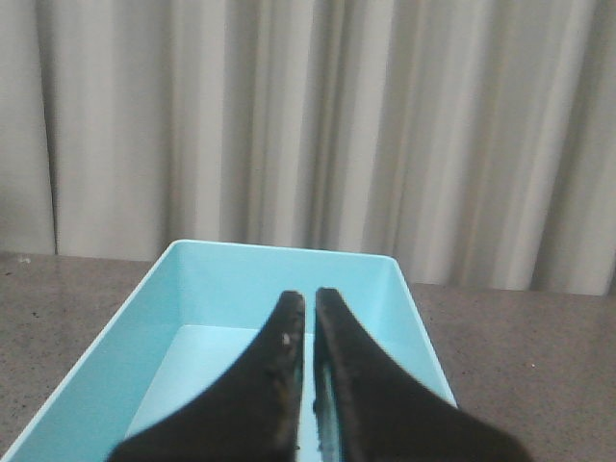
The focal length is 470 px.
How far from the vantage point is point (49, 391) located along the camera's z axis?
420mm

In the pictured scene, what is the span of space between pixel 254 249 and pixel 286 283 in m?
0.052

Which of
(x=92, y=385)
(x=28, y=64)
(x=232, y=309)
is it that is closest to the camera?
(x=92, y=385)

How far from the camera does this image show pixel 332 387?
0.234 ft

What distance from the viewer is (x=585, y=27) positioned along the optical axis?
2.005ft

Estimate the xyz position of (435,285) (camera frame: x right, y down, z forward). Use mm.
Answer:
(189, 109, 707)

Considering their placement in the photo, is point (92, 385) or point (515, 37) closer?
point (92, 385)

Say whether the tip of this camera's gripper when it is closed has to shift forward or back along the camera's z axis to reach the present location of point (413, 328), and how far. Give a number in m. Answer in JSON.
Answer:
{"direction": "forward", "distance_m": 0.280}

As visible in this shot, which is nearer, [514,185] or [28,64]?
[28,64]

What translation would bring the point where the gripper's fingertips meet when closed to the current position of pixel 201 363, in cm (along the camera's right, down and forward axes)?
(-10.5, 11.7, 35.5)

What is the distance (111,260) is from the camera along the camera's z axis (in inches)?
26.61

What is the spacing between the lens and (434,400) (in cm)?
6.5

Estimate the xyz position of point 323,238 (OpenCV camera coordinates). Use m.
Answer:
(0.023, 0.040, 0.708)

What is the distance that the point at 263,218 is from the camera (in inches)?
27.43

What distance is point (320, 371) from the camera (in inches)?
3.69

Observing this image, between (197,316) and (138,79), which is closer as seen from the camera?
(197,316)

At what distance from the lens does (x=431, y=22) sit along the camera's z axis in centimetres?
63.1

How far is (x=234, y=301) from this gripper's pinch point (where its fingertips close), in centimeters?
42.1

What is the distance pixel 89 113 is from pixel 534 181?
60.9cm

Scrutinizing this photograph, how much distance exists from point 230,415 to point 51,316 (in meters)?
0.555

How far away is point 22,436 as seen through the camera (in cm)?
24.6

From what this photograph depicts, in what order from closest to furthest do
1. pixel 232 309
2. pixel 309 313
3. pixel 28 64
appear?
pixel 309 313, pixel 232 309, pixel 28 64

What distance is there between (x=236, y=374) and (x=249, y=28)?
0.614m

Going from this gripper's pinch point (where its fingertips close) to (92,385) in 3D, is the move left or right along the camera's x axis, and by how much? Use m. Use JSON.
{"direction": "left", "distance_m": 0.143}

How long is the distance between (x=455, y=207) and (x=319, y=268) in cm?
26.1

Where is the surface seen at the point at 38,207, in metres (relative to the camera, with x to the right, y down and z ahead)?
(-0.368, -0.006, 0.650)

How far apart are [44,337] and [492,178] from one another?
1.955ft
